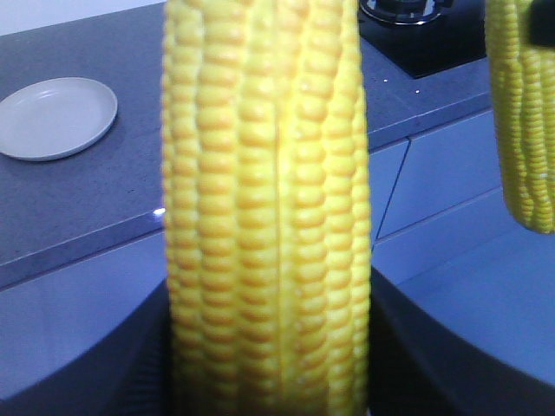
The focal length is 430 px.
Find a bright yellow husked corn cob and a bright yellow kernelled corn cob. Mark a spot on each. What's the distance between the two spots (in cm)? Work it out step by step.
Bright yellow husked corn cob: at (264, 168), depth ≈ 8.4 cm
Bright yellow kernelled corn cob: at (521, 65), depth ≈ 21.5 cm
Offset across the image ≈ 14.0 cm
Depth offset = 21.5 - 8.4 = 13.1 cm
Total distance = √(offset across the image² + depth offset²) = √(14.0² + 13.1²) = 19.2 cm
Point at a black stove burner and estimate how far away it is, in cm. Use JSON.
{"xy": [447, 42], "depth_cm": 84.1}
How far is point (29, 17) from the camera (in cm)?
90.4
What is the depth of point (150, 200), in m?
0.591
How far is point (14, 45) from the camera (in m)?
0.839
